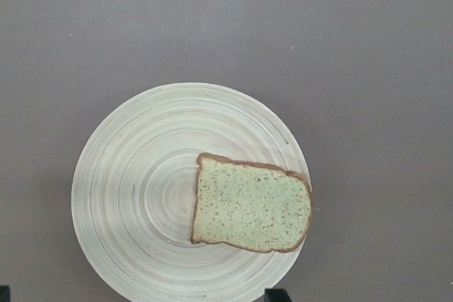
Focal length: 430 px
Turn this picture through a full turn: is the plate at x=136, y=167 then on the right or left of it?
left
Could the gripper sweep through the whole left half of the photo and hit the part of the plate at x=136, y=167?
yes
